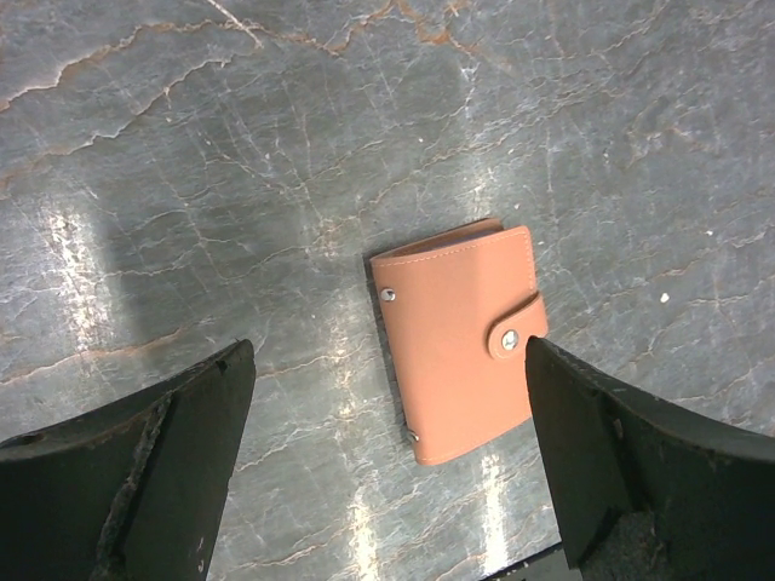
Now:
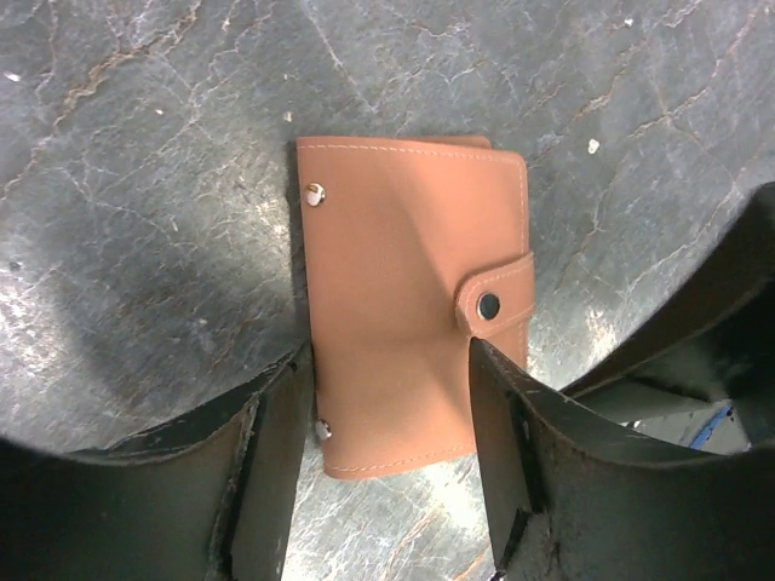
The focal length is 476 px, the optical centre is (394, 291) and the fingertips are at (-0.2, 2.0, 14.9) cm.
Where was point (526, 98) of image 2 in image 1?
[636, 250]
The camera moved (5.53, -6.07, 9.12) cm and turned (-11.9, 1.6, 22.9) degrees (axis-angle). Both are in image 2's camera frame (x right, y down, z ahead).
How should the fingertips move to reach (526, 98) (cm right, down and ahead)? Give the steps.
In image 1: (636, 250)
Lens distortion: small
Without the rotation = (636, 250) rotated by (11.9, -1.6, -22.9) degrees = (577, 56)
Shift in x = 577 - 526 = 51 px
Pixels from centre = 577 - 394 = 183 px
Depth = (focal length * move right - pixels from centre * move ahead) / shift = (476 * 5.53 - 183 * 9.12) / 51 = (2632.28 - 1668.96) / 51 = 963.32 / 51 = 18.9 cm
Right of the camera = (x - centre x) * depth / focal length = (526 - 394) * 18.9 / 476 = 5.2 cm
Down from the camera = (y - centre y) * depth / focal length = (98 - 291) * 18.9 / 476 = -7.7 cm
Offset = (right, down, depth) - fingertips = (5.2, -7.7, 18.9) - (-0.2, 2.0, 14.9) = (5.4, -9.7, 4.0) cm
Between the fingers? no
